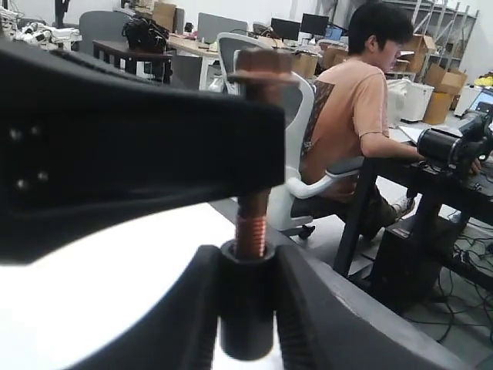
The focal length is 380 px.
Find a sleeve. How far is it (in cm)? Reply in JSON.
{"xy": [370, 96], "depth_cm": 138.2}
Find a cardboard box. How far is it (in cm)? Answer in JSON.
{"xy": [305, 62], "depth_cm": 322.8}
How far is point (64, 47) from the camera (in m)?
1.781
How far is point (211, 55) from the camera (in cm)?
343.2
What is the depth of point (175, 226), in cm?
70.8
